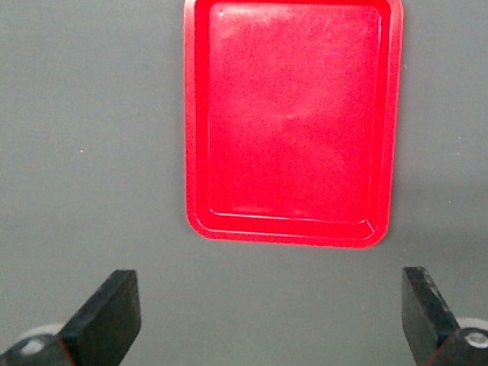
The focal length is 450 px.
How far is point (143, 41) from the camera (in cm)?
58.9
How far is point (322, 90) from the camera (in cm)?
58.1
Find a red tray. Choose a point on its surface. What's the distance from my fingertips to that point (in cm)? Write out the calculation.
Where the fingertips would meet: pixel (272, 298), depth ≈ 16.4 cm
Red tray: pixel (291, 110), depth ≈ 58.9 cm
Ahead = object depth − fingertip depth = 58.9 − 16.4 = 42.5 cm
Right of the fingertips ≈ -0.1 cm
Down from the fingertips ≈ -8.5 cm
Straight-line distance = √(ahead² + right² + down²) = √(42.5² + (-0.1)² + (-8.5)²) = 43.3 cm
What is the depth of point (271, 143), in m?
0.598
